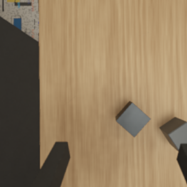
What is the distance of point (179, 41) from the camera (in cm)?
21.7

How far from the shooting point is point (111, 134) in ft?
0.77

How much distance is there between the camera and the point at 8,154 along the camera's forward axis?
658 millimetres

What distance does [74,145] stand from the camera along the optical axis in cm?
24.3

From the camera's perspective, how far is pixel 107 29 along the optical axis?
9.15 inches

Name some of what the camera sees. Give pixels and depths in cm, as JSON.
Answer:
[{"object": "cube", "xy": [132, 118], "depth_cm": 19.7}, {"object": "block", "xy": [178, 133], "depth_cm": 18.3}]

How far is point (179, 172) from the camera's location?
0.724 ft

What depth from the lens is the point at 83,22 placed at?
0.24 meters
